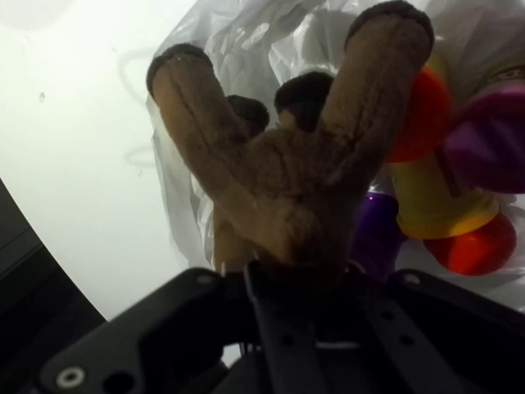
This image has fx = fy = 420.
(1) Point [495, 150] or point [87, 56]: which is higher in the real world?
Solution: point [495, 150]
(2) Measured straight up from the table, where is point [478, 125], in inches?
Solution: approx. 1.6 inches
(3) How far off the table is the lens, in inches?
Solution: approx. 9.8 inches
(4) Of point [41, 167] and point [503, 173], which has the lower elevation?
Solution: point [41, 167]
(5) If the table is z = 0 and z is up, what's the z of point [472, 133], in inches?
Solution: approx. 1.6 inches
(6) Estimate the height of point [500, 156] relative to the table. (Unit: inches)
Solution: approx. 1.8 inches
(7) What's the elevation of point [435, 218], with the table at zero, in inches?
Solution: approx. 1.7 inches
